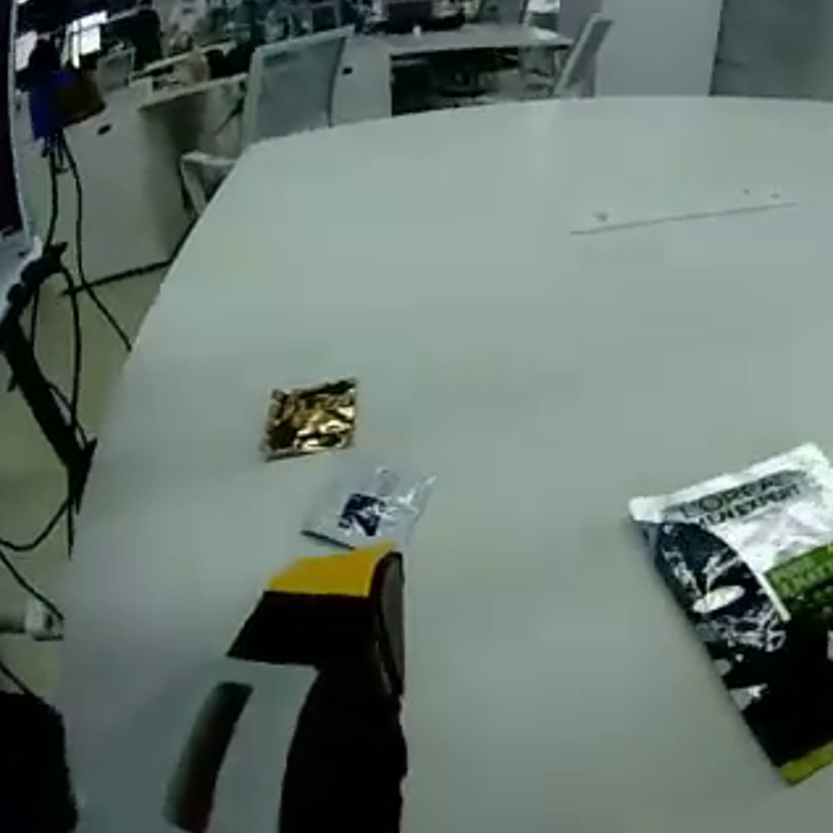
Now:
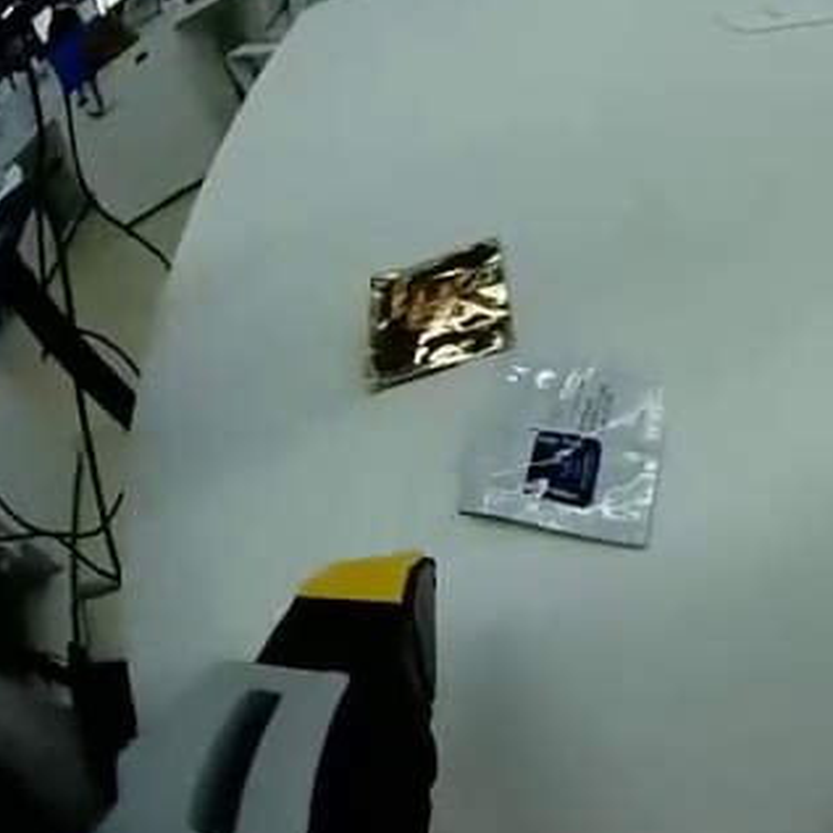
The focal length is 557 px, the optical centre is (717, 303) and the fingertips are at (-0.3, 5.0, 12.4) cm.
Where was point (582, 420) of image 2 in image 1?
[379, 490]
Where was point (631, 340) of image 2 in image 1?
[430, 449]
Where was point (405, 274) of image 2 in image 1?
[295, 392]
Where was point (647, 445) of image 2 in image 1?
[412, 508]
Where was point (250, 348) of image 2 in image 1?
[187, 422]
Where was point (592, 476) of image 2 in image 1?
[376, 522]
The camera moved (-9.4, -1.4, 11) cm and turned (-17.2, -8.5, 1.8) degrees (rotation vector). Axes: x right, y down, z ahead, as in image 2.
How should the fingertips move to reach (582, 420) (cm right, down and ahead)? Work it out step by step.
Match in image 1: (379, 490)
Lens distortion: too large to triangulate
Depth by eye ≈ 17.8 cm
Right of the camera ≈ -4.5 cm
Down from the camera ≈ 3.9 cm
From the fingertips = (right, down, depth) - fingertips = (-4.5, 3.9, 17.8) - (-0.3, 5.0, 12.4) = (-4.2, -1.1, 5.4) cm
If I closed now, would that point be between the fingertips? no
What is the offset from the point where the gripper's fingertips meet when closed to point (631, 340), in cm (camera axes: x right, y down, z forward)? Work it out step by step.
Match in image 1: (430, 449)
Lens distortion: too large to triangulate
Depth by eye ≈ 20.0 cm
Right of the camera = (x - centre x) · depth / focal length = (631 - 717) · 20.0 / 557 = -3.1 cm
Down from the camera = (y - centre y) · depth / focal length = (340 - 303) · 20.0 / 557 = 1.3 cm
From the fingertips = (right, down, depth) - fingertips = (-3.1, 1.3, 20.0) - (-0.3, 5.0, 12.4) = (-2.8, -3.7, 7.6) cm
If I closed now, would that point be between the fingertips? no
